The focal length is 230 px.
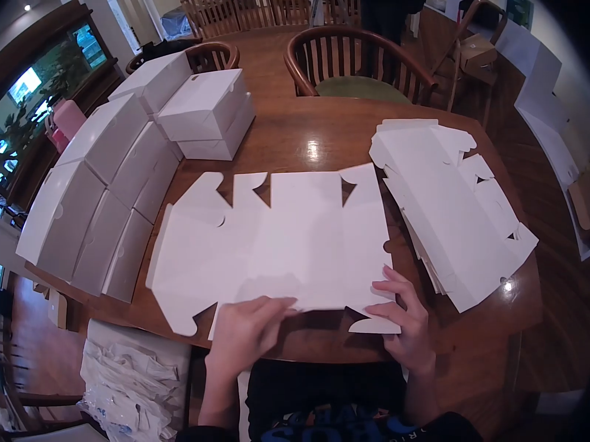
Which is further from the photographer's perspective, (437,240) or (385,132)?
(385,132)

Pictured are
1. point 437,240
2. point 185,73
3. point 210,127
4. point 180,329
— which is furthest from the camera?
point 185,73

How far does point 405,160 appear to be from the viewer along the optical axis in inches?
15.63

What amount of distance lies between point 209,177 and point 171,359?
53.0 centimetres

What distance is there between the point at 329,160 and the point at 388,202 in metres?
0.137

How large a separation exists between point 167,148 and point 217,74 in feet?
0.629

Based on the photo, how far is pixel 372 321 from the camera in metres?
0.233

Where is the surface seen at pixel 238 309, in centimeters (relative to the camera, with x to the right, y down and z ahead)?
(-6.0, 9.6, 22.8)

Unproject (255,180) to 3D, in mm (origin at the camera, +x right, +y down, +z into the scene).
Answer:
(-69, -73, 399)

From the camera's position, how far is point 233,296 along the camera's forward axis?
32.1cm

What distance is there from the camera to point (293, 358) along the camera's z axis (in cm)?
27.3

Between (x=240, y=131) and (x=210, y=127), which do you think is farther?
(x=240, y=131)

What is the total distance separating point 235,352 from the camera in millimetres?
220

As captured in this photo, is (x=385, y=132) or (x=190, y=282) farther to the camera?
(x=385, y=132)

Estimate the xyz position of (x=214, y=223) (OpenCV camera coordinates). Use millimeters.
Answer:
(-139, 4, 379)

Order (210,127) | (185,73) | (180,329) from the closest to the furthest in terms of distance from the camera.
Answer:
(180,329) → (210,127) → (185,73)

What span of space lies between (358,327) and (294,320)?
0.406ft

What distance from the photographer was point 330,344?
28.2cm

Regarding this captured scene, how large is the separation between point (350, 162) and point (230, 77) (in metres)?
0.291

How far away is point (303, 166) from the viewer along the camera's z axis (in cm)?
42.6

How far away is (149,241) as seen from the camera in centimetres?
37.8

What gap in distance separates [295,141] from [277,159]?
6.4 cm

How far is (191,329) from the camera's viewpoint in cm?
28.0
